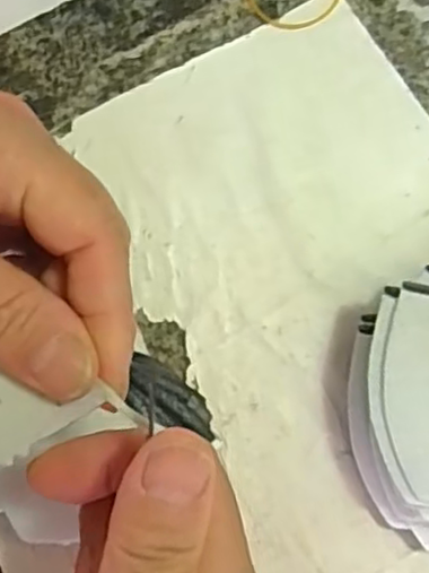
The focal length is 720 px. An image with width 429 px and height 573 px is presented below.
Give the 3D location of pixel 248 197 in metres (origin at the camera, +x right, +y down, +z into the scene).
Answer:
(0.015, -0.040, 0.316)

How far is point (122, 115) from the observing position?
315mm

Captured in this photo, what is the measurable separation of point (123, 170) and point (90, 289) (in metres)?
0.13

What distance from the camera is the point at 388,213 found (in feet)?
1.04

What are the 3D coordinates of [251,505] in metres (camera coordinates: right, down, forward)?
(0.014, 0.083, 0.303)

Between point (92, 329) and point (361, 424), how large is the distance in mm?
136

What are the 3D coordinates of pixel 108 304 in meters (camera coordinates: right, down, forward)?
(-0.028, 0.004, 0.197)

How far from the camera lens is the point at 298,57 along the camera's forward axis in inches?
12.67

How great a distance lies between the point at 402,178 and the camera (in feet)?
1.05

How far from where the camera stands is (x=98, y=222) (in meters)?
0.19

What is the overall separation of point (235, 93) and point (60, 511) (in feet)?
0.60

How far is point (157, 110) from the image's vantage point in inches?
12.47

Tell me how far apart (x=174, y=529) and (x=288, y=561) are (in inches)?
5.52

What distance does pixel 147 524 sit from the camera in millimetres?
176

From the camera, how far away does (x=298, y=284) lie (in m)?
0.31

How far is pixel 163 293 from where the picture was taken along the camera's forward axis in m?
0.31

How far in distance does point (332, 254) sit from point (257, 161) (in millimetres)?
52

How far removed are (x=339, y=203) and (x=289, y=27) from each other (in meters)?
0.09
